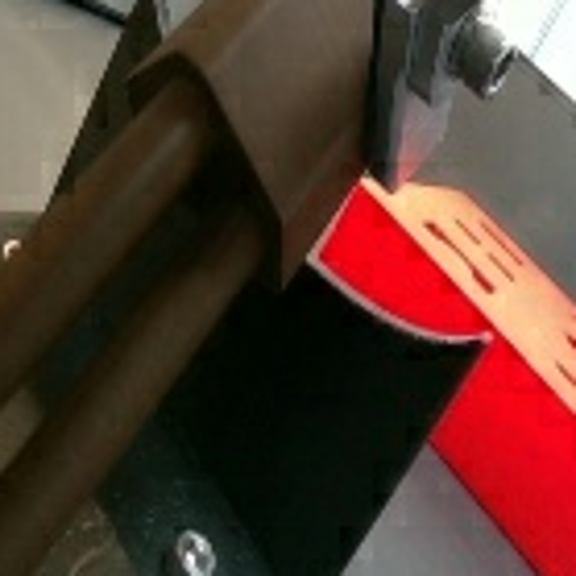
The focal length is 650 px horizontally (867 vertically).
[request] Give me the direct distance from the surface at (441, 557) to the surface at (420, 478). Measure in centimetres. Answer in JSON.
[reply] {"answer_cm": 3.3}
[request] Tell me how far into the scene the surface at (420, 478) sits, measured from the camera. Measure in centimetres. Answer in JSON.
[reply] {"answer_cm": 26.6}
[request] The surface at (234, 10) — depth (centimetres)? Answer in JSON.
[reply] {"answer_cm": 10.7}
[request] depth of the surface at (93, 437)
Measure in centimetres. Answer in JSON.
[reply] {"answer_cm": 10.7}
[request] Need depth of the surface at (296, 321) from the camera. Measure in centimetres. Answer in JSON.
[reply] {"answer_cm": 15.9}
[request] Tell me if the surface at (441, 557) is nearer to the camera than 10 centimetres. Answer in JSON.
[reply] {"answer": false}
